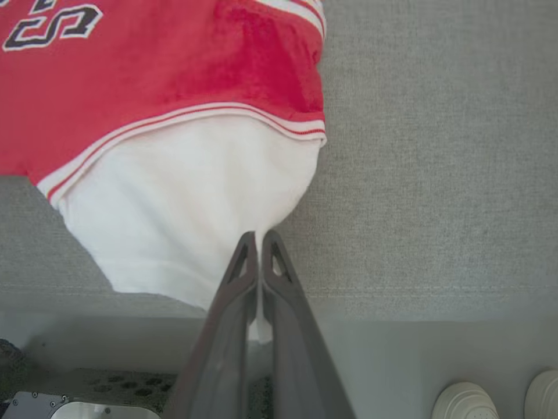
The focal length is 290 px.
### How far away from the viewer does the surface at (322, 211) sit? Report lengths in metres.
0.180 metres

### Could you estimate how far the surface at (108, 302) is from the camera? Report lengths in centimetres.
18.6 centimetres

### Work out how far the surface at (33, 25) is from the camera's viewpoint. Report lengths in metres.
0.181 metres

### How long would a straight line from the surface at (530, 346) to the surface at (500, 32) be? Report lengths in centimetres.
57.4 centimetres

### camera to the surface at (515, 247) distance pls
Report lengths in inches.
7.0 inches

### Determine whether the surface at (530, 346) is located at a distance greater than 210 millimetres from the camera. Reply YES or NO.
YES

